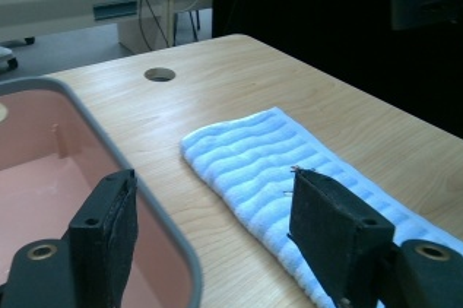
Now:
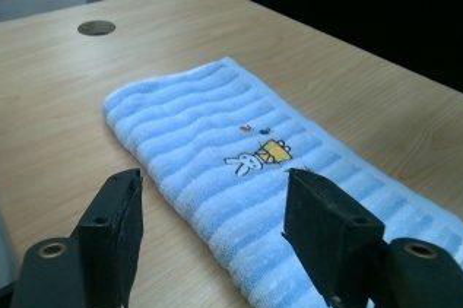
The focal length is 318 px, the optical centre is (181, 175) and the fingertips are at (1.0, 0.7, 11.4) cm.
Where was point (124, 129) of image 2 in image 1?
[201, 164]
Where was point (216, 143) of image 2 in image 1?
[276, 179]
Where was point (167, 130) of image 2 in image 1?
[236, 167]
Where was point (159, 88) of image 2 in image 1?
[225, 131]
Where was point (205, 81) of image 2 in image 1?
[259, 126]
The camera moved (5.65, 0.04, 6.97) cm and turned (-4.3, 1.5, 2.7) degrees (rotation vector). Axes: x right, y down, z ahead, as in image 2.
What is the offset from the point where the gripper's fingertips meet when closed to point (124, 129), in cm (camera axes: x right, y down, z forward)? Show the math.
Same point in image 1: (201, 164)
Lens distortion: small
Without the rotation = (201, 164) rotated by (4.3, -1.5, -2.7) degrees = (192, 139)
Shift in x = 192 - 124 = 68 px
Pixels from centre = 192 - 181 = 11 px
Depth = (focal length * move right - pixels from centre * move ahead) / shift = (318 * 5.65 - 11 * 6.97) / 68 = (1796.7 - 76.67) / 68 = 1720.03 / 68 = 25.3 cm
Right of the camera = (x - centre x) * depth / focal length = (124 - 181) * 25.3 / 318 = -4.5 cm
Down from the camera = (y - centre y) * depth / focal length = (129 - 175) * 25.3 / 318 = -3.7 cm
Offset = (right, down, depth) - fingertips = (-4.5, -3.7, 25.3) - (1.0, 0.7, 11.4) = (-5.5, -4.4, 13.9) cm
Between the fingers? no
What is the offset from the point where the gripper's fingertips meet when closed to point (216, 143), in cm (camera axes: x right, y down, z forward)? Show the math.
Same point in image 1: (276, 179)
Lens distortion: small
Without the rotation = (276, 179) rotated by (4.3, -1.5, -2.7) degrees = (267, 151)
Shift in x = 267 - 216 = 51 px
Pixels from centre = 267 - 181 = 86 px
Depth = (focal length * move right - pixels from centre * move ahead) / shift = (318 * 5.65 - 86 * 6.97) / 51 = (1796.7 - 599.42) / 51 = 1197.28 / 51 = 23.5 cm
Right of the camera = (x - centre x) * depth / focal length = (216 - 181) * 23.5 / 318 = 2.6 cm
Down from the camera = (y - centre y) * depth / focal length = (143 - 175) * 23.5 / 318 = -2.4 cm
Offset = (right, down, depth) - fingertips = (2.6, -2.4, 23.5) - (1.0, 0.7, 11.4) = (1.6, -3.1, 12.1) cm
Between the fingers? no
